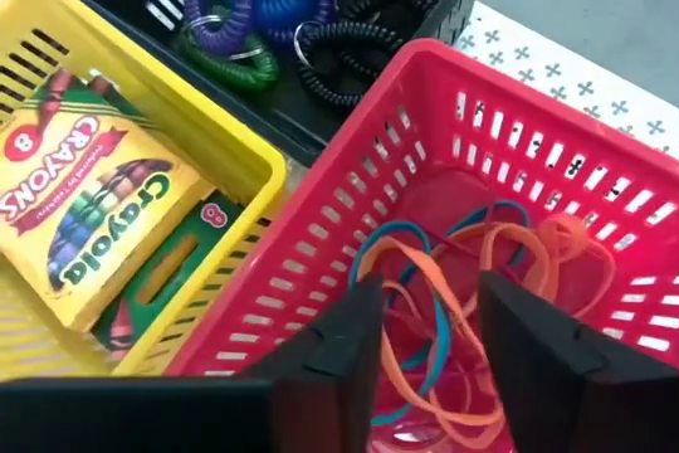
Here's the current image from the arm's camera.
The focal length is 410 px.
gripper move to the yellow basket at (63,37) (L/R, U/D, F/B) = left 158 millimeters / up 70 millimeters / forward 99 millimeters
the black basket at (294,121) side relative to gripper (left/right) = left
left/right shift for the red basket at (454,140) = right 10 millimeters
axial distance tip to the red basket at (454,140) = 62 millimeters
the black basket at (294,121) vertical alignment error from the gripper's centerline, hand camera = up 34 millimeters
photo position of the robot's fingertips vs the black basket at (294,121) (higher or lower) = lower
